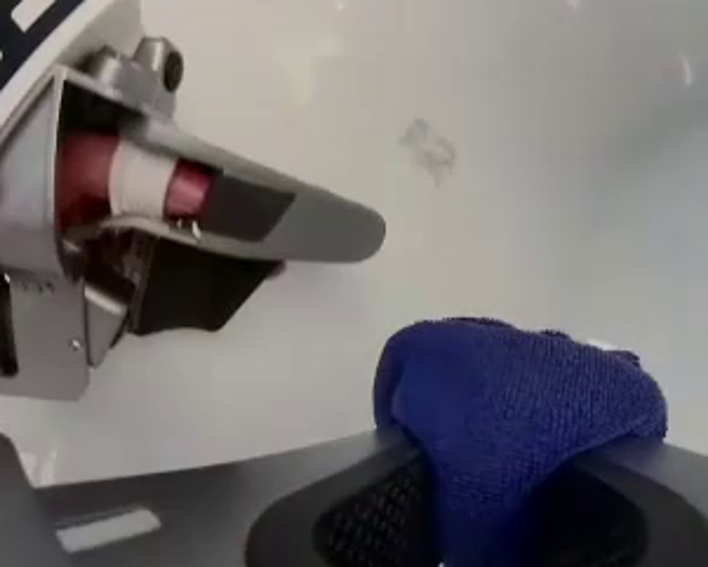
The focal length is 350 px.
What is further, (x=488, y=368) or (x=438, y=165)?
(x=438, y=165)

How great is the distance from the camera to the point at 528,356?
0.074 m

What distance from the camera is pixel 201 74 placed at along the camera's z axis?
0.229 m

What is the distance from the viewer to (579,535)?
0.205 ft

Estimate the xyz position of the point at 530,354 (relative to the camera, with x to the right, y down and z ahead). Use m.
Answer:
(0.039, 0.017, 0.074)

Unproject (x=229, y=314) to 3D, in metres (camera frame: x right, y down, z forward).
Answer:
(-0.060, 0.015, 0.181)

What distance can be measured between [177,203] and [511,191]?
314mm

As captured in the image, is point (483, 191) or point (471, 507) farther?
point (483, 191)

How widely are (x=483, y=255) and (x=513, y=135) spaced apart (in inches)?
5.98

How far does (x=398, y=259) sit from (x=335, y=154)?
0.094 m

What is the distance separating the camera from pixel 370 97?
282mm

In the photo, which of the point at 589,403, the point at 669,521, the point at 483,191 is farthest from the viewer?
the point at 483,191

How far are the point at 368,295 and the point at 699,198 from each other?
36.7 centimetres

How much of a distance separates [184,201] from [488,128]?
0.314 meters

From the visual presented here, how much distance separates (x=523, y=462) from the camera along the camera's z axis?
0.069 m

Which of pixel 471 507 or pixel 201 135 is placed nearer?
pixel 471 507

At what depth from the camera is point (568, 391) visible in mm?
66

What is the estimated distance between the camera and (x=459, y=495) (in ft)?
0.262

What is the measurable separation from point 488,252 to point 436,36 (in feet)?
0.746

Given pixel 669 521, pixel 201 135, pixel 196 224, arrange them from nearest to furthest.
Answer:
1. pixel 669 521
2. pixel 196 224
3. pixel 201 135

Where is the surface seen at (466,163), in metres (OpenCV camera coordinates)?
(0.103, -0.116, 0.317)

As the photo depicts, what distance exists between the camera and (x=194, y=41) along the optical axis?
0.226 meters

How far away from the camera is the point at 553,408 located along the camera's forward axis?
66mm
